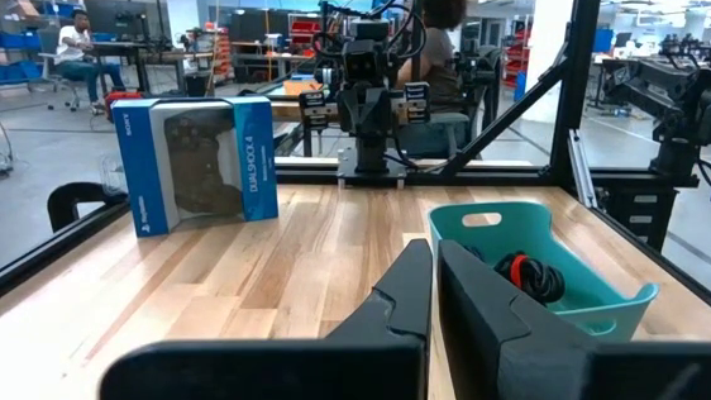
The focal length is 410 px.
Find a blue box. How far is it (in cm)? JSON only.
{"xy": [196, 142], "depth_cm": 52.7}
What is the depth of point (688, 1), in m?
4.286
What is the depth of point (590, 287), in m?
0.387
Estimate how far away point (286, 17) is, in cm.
445.2
